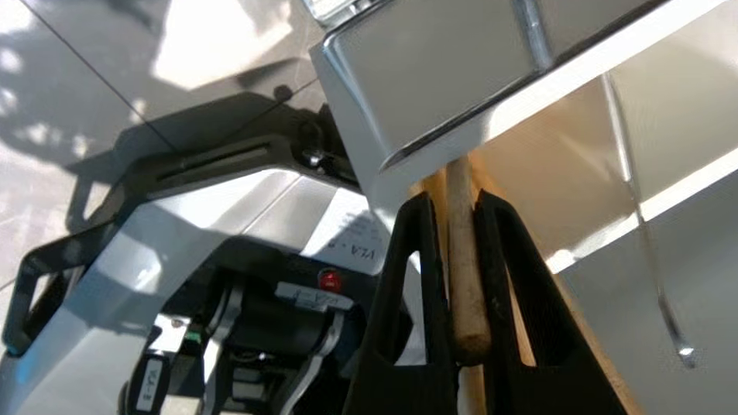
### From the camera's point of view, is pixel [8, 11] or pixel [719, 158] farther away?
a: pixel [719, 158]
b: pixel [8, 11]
b

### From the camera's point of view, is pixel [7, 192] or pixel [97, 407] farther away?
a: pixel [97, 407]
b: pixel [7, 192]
b

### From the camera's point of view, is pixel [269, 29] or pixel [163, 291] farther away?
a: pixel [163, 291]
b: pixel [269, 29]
b

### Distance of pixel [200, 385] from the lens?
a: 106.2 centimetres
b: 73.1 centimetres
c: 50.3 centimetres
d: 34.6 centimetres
b

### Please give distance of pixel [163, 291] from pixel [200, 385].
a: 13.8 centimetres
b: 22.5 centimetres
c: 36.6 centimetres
b

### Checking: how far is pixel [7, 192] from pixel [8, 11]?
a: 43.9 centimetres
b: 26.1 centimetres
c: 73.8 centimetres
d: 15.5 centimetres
b

